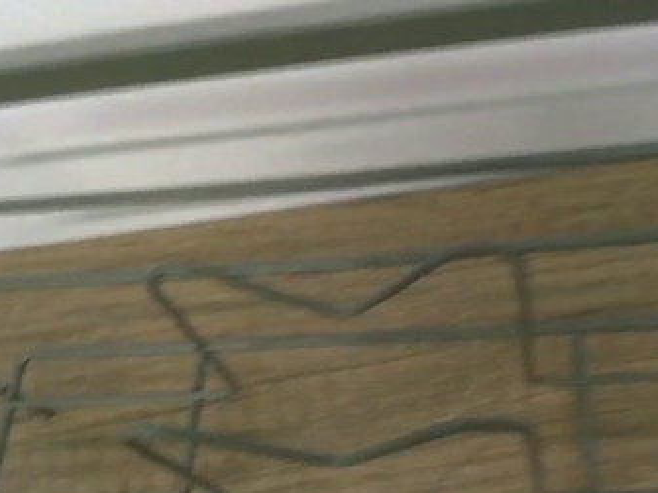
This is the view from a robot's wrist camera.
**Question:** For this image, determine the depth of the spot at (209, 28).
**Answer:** 20.0 cm

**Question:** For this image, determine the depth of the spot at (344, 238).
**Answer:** 26.1 cm

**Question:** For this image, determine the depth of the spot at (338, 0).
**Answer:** 19.1 cm

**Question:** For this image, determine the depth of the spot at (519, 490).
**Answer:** 20.6 cm

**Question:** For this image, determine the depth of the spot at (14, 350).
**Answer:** 27.4 cm

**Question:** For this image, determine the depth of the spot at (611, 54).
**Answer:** 20.5 cm

